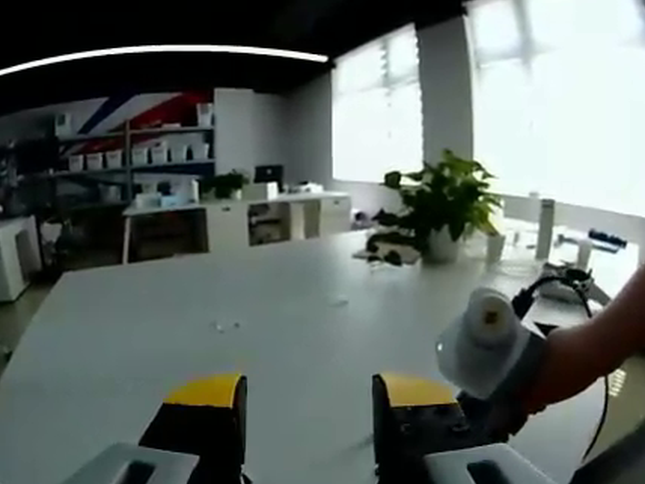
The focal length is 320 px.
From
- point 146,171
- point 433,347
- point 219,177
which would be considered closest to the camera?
point 433,347

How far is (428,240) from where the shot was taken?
937 millimetres

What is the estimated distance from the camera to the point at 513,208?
239.6cm

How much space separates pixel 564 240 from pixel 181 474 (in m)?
1.68

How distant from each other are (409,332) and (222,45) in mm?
4611

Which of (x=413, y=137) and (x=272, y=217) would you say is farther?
(x=272, y=217)

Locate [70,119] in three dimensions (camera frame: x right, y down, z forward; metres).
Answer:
(-4.808, -2.324, 4.325)

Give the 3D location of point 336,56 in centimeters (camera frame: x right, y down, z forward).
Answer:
(26.1, -295.2, 447.2)

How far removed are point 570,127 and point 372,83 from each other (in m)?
2.74

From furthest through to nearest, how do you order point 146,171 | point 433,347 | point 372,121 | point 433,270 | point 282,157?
1. point 282,157
2. point 146,171
3. point 372,121
4. point 433,270
5. point 433,347

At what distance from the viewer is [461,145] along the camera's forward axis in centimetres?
275.6

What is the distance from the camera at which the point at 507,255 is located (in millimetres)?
1065

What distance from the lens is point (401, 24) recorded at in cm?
314.7

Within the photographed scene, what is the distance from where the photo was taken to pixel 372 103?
13.043 feet

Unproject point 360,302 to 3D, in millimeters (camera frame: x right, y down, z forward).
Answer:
(91, 141, 735)

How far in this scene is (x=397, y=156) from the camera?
12.126ft

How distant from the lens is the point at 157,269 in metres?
0.96

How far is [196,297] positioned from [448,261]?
0.80 m

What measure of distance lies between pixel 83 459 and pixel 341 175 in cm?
473.1

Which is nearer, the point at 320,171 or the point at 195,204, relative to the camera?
the point at 195,204

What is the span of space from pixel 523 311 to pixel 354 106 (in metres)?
4.57

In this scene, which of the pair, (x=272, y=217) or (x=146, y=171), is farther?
(x=146, y=171)

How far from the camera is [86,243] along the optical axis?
4368 millimetres
